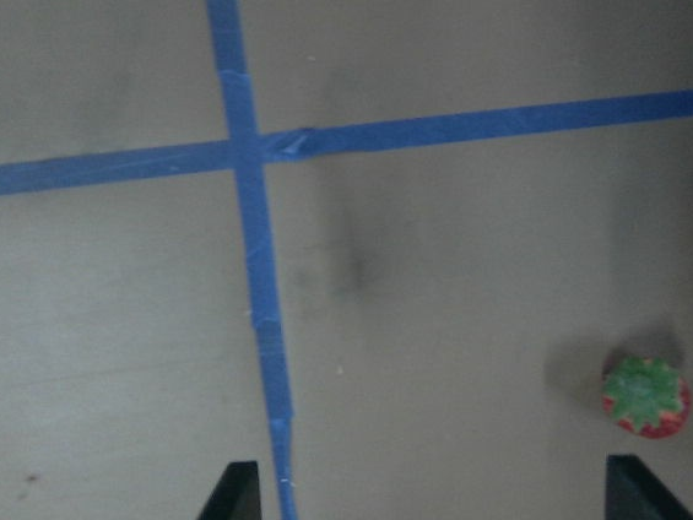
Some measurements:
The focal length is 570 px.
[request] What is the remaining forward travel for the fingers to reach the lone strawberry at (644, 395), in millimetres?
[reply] About 54 mm.
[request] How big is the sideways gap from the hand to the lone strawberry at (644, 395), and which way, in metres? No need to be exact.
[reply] Right 0.08 m.
